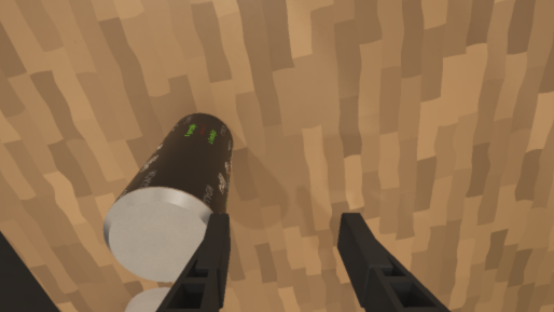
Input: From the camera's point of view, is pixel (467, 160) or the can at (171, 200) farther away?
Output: Pixel (467, 160).
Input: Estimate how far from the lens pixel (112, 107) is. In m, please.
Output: Approximately 0.223 m.
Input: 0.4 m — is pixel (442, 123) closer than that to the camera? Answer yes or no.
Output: Yes.
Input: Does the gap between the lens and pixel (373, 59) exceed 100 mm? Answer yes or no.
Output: Yes.
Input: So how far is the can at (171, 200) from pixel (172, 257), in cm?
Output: Approximately 3.0 cm.
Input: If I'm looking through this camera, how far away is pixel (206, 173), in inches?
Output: Approximately 5.6 in.
